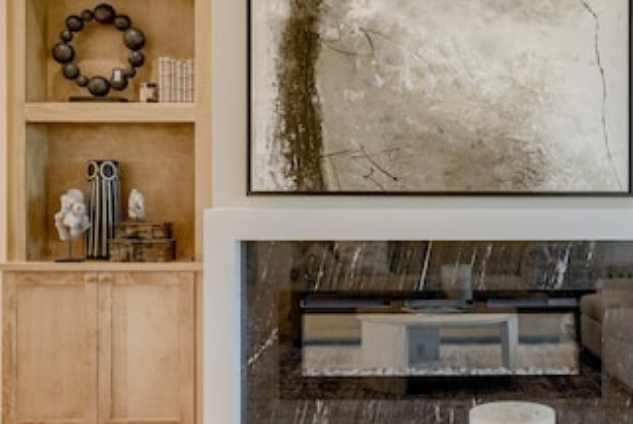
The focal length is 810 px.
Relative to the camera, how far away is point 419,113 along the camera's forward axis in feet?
12.1

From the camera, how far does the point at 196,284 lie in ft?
12.7

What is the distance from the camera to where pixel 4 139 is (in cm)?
435

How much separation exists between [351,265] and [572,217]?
3.40ft

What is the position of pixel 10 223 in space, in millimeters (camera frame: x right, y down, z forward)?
(-1418, 54, 4064)

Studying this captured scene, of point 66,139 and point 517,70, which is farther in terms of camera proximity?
point 66,139

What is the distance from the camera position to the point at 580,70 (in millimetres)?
3570

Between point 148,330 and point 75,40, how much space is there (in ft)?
4.99

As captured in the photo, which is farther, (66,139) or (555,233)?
(66,139)

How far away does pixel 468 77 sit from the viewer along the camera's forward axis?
3643 mm

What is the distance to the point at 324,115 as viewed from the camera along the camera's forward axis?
3.73 m

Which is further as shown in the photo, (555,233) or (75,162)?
(75,162)

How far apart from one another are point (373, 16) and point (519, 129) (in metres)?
0.84

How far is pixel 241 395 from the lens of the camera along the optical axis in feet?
12.6

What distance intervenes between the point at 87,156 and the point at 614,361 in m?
2.77

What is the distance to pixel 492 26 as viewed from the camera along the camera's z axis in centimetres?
363

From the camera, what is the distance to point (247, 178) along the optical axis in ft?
12.5

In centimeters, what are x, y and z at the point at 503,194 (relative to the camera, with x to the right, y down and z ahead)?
(86, -8, 364)

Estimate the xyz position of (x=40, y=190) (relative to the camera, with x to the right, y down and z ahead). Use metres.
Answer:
(-1.33, -0.11, 4.21)

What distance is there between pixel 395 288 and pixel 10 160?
6.27 ft

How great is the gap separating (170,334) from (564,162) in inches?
77.8
